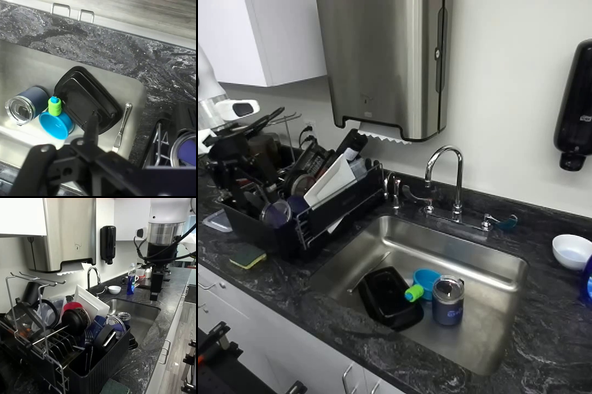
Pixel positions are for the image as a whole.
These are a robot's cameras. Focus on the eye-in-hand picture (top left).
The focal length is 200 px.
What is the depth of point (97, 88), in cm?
57.2
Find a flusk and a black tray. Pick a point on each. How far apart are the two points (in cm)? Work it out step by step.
Flusk: at (37, 98), depth ≈ 60.9 cm
Black tray: at (79, 93), depth ≈ 57.1 cm
Gap across the image ≈ 13.5 cm
Depth gap = 60.9 − 57.1 = 3.8 cm
Straight-line distance = √(gap across the image² + depth gap²) = √(13.5² + 3.8²) = 14.0 cm
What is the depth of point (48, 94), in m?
0.672
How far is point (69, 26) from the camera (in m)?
0.422
